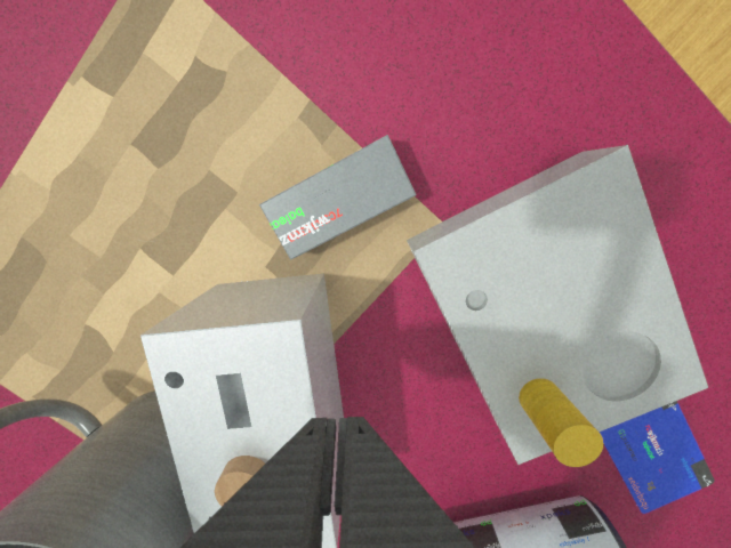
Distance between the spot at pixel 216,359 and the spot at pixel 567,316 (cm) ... 17
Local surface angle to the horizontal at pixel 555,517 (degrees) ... 80
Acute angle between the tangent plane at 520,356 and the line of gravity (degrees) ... 90
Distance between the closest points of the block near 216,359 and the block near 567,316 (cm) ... 5
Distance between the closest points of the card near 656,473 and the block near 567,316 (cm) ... 3
